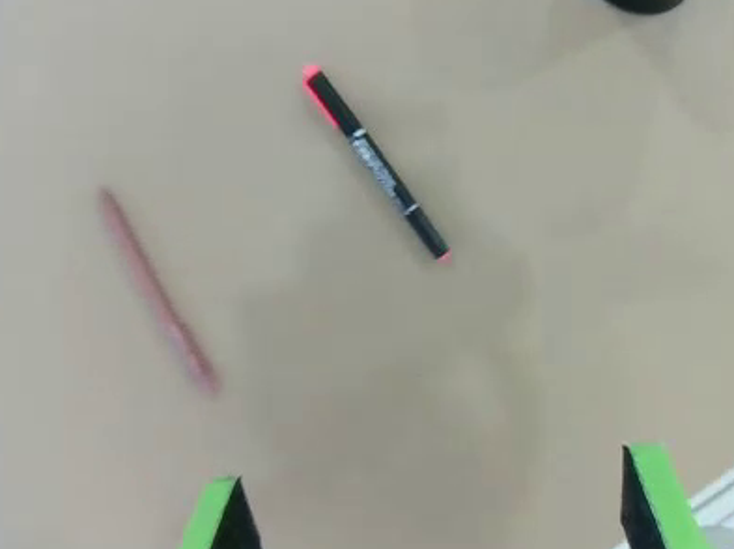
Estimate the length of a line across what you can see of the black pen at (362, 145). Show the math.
Real span ≈ 13.9 cm
Opposite edges: (305, 68), (448, 259)
Span in pixels = √((448 − 305)² + (259 − 68)²) = 239 px
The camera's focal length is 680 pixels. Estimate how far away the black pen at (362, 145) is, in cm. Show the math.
Distance = focal length × real span / span in pixels = 680 × 13.9 / 239 = 39.5 cm
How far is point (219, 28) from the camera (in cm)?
37.3
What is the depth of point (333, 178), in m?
0.388
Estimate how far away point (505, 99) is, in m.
0.387
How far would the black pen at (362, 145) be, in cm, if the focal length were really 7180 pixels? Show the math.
Distance = focal length × real span / span in pixels = 7180 × 13.9 / 239 = 417.6 cm
